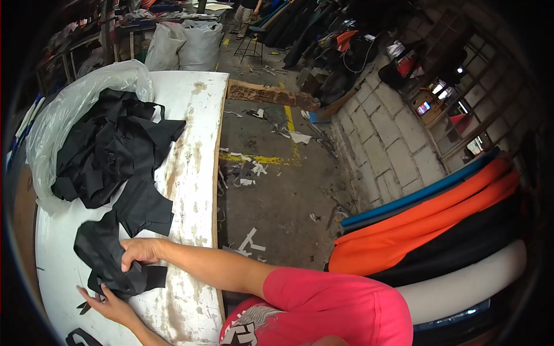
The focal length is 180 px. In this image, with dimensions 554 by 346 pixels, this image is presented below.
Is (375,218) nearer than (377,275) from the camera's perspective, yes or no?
No

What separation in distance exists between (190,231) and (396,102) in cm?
170.5

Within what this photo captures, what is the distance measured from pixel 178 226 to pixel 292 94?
75.6 centimetres

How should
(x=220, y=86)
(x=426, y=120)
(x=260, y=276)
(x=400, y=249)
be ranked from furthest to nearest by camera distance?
(x=426, y=120)
(x=400, y=249)
(x=220, y=86)
(x=260, y=276)

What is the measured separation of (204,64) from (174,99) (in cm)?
97.9

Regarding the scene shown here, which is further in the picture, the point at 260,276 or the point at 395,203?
the point at 395,203

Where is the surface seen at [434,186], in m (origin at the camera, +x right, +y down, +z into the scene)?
(1.113, 0.076, 0.914)

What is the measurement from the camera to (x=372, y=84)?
144.2 cm

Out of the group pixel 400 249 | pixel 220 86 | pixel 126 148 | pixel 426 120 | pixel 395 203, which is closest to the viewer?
pixel 126 148

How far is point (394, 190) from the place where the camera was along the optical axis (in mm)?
1289

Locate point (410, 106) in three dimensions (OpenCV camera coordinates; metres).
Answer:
(1.114, -0.592, 1.119)

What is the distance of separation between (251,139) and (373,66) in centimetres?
147.6

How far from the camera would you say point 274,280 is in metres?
0.271

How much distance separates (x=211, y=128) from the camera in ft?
1.783

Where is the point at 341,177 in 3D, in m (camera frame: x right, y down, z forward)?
(0.627, 0.010, 1.746)

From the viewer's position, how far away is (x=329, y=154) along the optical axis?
185.9cm

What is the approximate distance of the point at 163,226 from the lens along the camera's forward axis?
0.360m

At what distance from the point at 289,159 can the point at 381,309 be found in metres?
1.534

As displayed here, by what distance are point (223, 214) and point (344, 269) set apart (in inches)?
37.87

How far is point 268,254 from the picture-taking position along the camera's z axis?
1175 mm

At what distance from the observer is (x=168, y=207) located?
1.254 ft

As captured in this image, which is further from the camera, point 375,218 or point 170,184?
point 375,218

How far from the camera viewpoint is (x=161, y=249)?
0.290 metres
